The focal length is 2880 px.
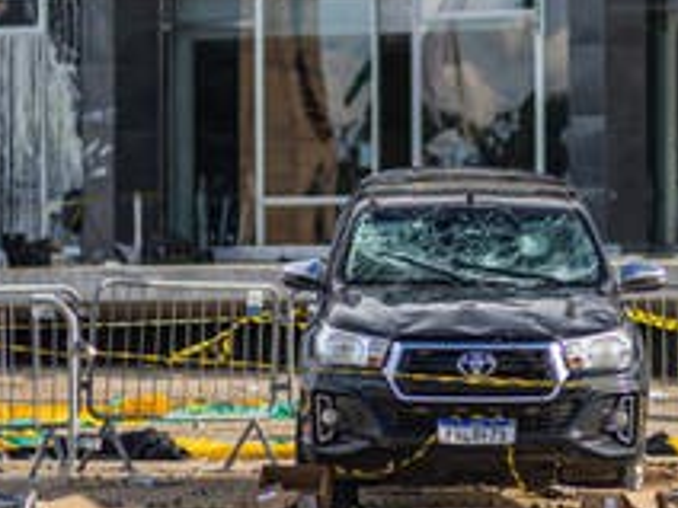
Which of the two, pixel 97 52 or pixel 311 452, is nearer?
pixel 311 452

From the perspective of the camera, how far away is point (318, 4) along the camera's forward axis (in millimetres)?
39732

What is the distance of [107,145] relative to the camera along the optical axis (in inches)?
1576

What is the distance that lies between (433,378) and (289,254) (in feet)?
79.5

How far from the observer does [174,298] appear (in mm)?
21235

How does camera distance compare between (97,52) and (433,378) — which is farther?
(97,52)

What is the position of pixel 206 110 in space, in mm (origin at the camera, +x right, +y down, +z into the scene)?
(-1858, -2020, 40687)

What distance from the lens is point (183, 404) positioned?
20.4 meters

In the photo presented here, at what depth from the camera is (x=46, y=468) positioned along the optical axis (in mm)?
19782

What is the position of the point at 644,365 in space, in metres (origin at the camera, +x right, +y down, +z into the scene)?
(1.68, 0.62, 15.80)

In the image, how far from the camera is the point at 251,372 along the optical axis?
67.3ft

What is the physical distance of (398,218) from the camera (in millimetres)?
17530

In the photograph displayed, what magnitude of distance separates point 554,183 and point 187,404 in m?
3.65

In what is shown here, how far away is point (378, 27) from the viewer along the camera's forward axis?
3924 centimetres

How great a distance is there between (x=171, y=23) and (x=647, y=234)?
310 inches

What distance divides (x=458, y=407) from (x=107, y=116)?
25.2m

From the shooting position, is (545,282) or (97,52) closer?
(545,282)

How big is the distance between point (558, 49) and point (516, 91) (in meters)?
0.81

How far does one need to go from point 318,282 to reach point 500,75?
21753mm

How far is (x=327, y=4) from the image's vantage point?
130 feet

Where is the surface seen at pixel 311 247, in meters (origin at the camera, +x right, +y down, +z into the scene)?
(-0.37, -0.09, 39.60)
